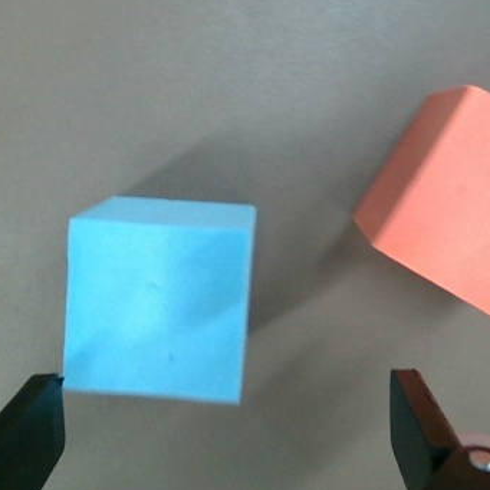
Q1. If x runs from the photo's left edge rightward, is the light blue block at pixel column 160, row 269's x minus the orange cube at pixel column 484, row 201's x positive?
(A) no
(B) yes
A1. A

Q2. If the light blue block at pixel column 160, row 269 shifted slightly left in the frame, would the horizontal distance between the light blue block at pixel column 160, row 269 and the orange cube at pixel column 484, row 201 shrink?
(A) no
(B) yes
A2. A

